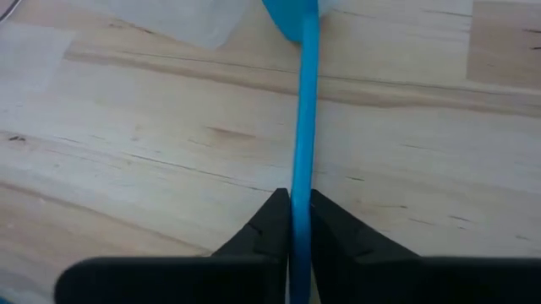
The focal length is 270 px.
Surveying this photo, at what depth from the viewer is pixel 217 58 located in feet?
0.43

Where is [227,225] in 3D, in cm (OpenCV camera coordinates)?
(-1.6, 2.7, 10.6)

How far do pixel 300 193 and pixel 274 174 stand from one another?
0.02m

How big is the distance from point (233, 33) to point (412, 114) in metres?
0.09

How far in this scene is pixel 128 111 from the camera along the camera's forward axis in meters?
0.14

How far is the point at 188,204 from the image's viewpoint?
0.369 feet

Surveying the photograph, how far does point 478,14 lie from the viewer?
10.5cm

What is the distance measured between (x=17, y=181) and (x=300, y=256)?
15.1cm

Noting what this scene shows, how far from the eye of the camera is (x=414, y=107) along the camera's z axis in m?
0.10

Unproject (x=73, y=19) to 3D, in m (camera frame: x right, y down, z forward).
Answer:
(-0.117, -0.082, 0.163)

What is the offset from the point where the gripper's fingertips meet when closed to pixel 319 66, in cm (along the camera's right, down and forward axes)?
(1.1, -5.6, 0.7)

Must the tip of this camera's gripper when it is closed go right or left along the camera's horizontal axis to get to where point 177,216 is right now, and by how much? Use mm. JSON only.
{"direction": "left", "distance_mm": 48}

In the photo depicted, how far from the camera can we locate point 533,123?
9.0cm

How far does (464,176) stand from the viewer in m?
0.09

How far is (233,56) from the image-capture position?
0.13m

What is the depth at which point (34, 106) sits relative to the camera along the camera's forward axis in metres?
0.15

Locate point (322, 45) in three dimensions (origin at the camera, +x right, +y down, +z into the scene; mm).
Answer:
(23, -48, 119)

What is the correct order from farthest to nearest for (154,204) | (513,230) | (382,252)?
(154,204) > (513,230) > (382,252)

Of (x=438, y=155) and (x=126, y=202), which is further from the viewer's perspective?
(x=126, y=202)

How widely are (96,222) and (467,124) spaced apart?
6.07 inches

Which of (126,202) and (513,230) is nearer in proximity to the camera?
(513,230)

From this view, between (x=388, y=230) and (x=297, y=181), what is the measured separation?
0.117ft

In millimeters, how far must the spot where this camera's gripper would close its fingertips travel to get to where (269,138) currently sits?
28

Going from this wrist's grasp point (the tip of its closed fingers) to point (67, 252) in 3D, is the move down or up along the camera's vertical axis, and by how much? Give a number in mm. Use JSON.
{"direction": "down", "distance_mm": 25}

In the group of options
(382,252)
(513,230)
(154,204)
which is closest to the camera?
(382,252)

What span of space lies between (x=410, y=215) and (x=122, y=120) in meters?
0.13

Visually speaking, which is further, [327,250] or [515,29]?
[515,29]
